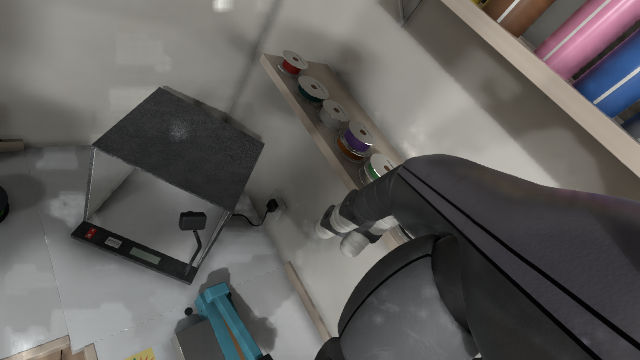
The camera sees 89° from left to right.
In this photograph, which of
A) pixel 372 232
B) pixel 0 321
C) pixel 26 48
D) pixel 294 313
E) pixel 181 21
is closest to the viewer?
pixel 372 232

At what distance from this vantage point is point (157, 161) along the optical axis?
78.3 centimetres

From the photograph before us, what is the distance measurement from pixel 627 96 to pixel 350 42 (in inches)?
24.14

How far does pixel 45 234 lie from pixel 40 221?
42 mm

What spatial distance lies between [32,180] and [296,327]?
88.2 centimetres

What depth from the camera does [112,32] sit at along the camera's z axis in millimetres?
847

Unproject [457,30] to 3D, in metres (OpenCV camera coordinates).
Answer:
(0.278, -0.303, 0.666)

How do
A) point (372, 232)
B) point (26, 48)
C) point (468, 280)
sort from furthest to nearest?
point (26, 48) > point (372, 232) > point (468, 280)

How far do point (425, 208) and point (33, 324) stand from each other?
3.233ft

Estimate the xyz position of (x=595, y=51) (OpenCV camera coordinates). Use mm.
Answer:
(330, -154, 394)

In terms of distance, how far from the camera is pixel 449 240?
0.077 meters

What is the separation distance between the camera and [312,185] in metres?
1.026

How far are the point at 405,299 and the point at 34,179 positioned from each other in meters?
1.194

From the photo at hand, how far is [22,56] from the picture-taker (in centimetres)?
78.4

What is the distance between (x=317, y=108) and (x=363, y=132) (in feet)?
0.429

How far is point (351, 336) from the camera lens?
0.081m

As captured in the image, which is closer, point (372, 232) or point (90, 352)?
point (372, 232)

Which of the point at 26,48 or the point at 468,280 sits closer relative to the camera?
the point at 468,280

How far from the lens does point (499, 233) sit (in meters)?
0.062

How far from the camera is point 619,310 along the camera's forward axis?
4.2cm

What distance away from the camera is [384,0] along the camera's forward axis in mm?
771

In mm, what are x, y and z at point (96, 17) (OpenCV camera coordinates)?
(-543, -395, 800)

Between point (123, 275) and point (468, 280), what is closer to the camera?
point (468, 280)
